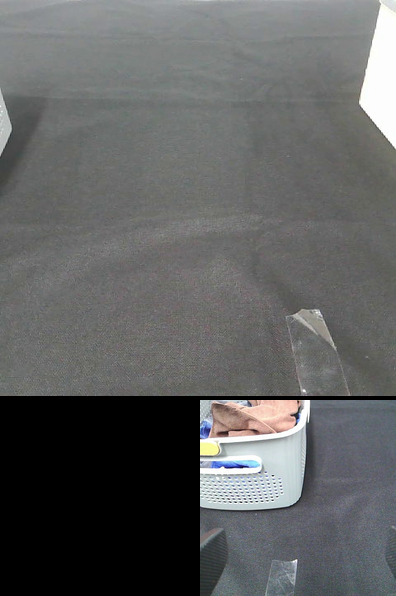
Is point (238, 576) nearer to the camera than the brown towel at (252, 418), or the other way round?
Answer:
point (238, 576)
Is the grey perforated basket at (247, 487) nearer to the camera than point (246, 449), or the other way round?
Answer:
point (246, 449)
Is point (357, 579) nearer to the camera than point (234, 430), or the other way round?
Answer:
point (357, 579)
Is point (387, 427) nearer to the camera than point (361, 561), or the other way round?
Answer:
point (361, 561)
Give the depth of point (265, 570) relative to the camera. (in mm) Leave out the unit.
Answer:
355
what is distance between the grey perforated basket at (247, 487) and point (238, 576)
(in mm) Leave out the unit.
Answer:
149
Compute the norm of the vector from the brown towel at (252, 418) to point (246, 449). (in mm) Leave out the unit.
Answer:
178
